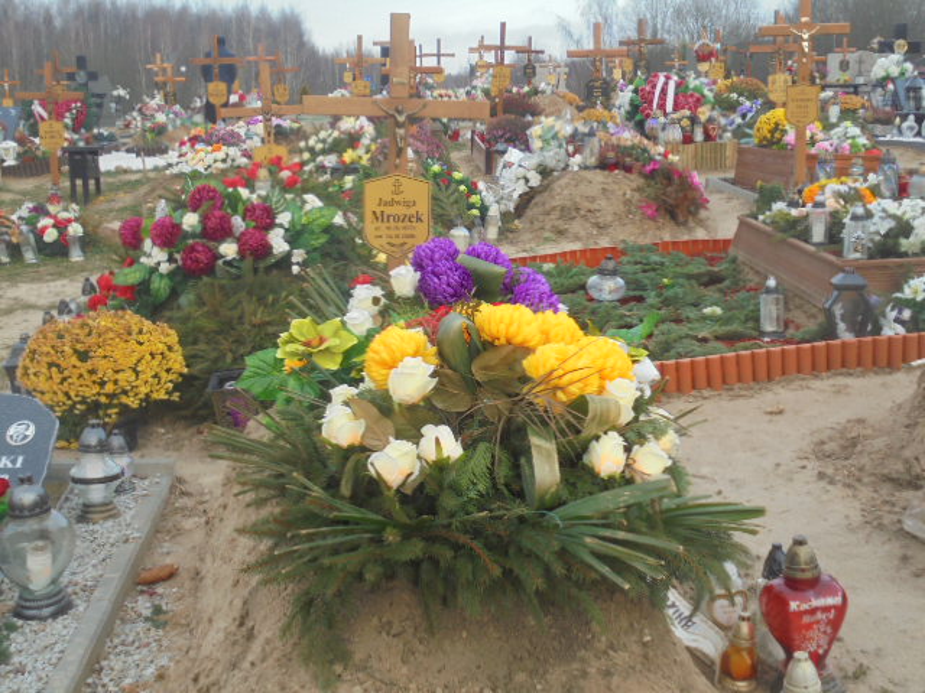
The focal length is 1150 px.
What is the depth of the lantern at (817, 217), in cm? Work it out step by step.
Endpoints: (818, 196), (818, 245)
Real size ≈ 29.0 cm
Size in the image = 245 - 196 = 49 px
Depth = focal length × real size / size in the image = 1150 × 29.0 / 49 = 680.6 cm
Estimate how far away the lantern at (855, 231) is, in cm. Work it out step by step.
Endpoints: (858, 204), (857, 259)
Real size ≈ 29.7 cm
Size in the image = √((858 - 857)² + (259 - 204)²) = 55 px
Depth = focal length × real size / size in the image = 1150 × 29.7 / 55 = 621.0 cm
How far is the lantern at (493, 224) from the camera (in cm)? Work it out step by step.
Endpoints: (495, 202), (490, 241)
Real size ≈ 29.4 cm
Size in the image = √((495 - 490)² + (241 - 202)²) = 39 px
Depth = focal length × real size / size in the image = 1150 × 29.4 / 39 = 866.9 cm
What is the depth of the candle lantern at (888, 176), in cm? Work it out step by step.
Endpoints: (890, 150), (885, 197)
Real size ≈ 33.8 cm
Size in the image = √((890 - 885)² + (197 - 150)²) = 47 px
Depth = focal length × real size / size in the image = 1150 × 33.8 / 47 = 827.0 cm
